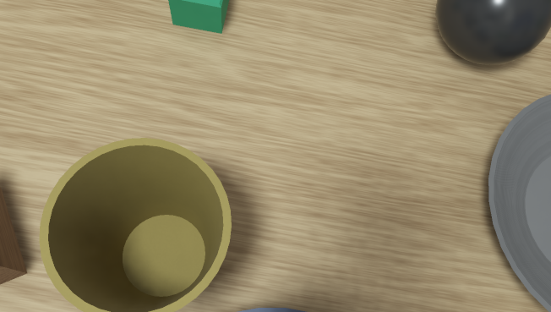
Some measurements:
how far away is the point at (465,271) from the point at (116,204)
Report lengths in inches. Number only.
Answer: 7.4
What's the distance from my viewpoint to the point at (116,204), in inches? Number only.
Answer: 9.3
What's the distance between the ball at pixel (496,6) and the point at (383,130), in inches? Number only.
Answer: 3.6
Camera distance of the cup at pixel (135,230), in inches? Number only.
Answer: 10.6
